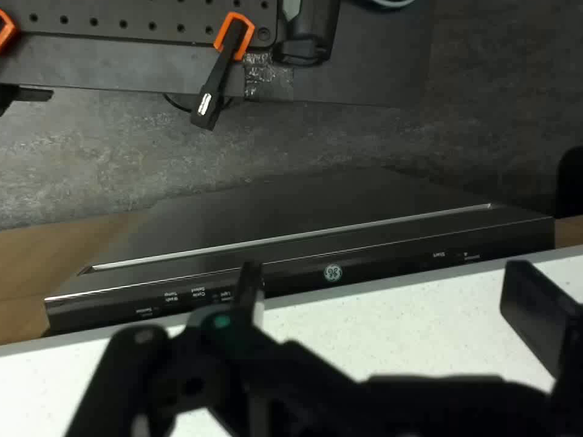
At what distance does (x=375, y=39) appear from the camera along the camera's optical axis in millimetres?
509

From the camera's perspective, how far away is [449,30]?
1.364 m

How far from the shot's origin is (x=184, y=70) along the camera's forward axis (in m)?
0.481

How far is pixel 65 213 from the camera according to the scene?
1375 millimetres

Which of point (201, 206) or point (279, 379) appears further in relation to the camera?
point (201, 206)

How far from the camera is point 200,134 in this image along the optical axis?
1.356 meters

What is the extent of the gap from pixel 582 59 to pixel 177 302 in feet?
5.038

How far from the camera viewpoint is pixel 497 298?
485mm

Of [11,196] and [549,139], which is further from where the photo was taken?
[549,139]

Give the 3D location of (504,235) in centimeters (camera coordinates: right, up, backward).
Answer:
(26.1, -2.1, -54.2)

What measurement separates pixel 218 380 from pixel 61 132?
1409 mm

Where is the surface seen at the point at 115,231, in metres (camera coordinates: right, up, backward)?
(-0.402, -0.030, -1.022)

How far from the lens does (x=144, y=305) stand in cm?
51.4

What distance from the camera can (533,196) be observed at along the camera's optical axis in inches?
59.19

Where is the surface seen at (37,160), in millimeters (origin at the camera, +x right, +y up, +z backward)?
(-756, 173, -1335)

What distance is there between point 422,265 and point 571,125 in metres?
1.267

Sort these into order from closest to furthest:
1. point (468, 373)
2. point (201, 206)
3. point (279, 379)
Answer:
point (279, 379)
point (468, 373)
point (201, 206)

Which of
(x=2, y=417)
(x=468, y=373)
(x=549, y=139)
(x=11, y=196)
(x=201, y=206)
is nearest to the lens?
(x=2, y=417)

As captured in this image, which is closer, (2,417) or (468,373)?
(2,417)

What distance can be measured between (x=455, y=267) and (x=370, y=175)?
621 mm

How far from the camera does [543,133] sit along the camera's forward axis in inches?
57.59

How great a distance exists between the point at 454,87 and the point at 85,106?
3.693 feet

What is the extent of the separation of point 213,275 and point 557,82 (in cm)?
141.2
